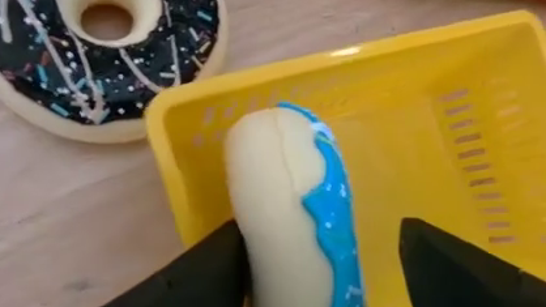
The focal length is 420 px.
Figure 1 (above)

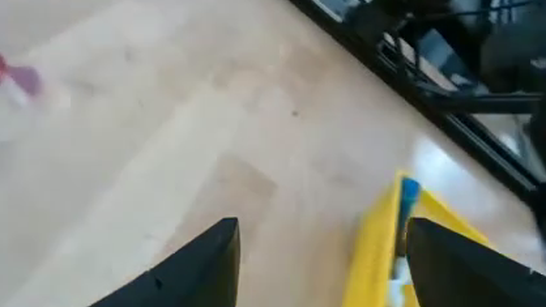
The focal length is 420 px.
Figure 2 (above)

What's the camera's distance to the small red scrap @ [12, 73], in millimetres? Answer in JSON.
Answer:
{"result_mm": 256}
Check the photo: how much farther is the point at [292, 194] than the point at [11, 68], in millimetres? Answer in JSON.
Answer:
{"result_mm": 77}
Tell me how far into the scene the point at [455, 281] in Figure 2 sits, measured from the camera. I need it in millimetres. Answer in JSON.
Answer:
{"result_mm": 81}
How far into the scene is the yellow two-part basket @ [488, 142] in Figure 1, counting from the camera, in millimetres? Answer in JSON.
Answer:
{"result_mm": 183}
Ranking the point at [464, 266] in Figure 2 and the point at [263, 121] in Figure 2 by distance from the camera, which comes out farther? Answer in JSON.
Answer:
{"result": "point at [263, 121] in Figure 2"}
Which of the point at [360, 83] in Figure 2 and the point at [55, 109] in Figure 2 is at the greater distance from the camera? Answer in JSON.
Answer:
{"result": "point at [360, 83] in Figure 2"}
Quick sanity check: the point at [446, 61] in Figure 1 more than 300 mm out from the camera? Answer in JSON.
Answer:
{"result": false}
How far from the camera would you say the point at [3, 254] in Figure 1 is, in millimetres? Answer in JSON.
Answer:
{"result_mm": 142}
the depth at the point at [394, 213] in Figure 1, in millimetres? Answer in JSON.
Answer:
{"result_mm": 190}
